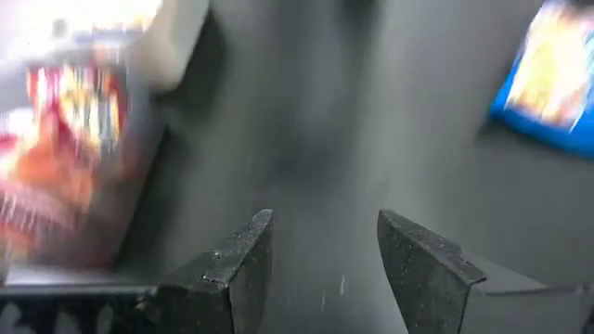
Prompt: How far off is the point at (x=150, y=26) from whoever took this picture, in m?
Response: 0.300

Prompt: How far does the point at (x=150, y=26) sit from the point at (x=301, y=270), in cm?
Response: 27.7

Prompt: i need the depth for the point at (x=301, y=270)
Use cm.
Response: 24.2

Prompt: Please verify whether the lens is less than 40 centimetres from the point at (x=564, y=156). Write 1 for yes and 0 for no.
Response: 1

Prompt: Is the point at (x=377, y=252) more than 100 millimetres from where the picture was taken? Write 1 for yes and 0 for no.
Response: 1

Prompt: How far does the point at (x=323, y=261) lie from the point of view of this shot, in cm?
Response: 24.3

